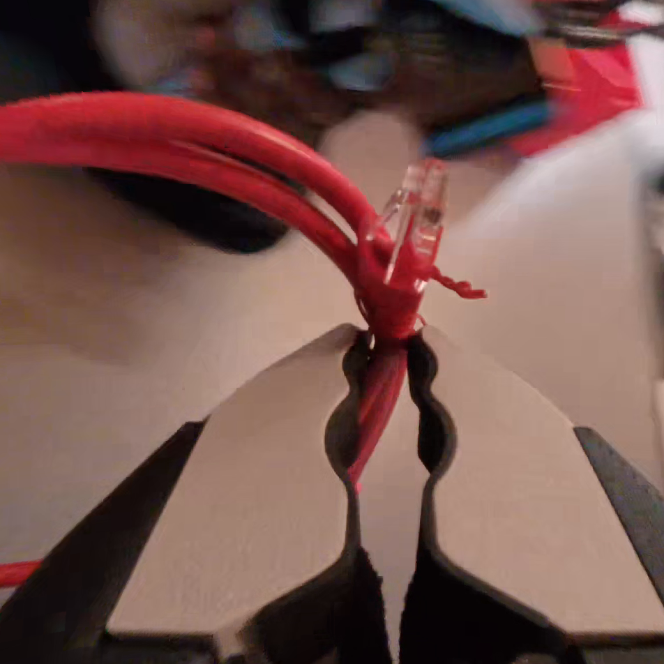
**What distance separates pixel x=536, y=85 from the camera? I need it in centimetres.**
18.7 centimetres

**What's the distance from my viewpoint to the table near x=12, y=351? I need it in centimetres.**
22.2 centimetres

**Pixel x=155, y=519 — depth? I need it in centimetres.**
7.8 centimetres

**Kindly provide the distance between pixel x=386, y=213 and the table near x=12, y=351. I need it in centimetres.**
16.4 centimetres

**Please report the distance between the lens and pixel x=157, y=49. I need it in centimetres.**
23.2 centimetres

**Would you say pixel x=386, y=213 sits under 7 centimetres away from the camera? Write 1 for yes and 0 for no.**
0

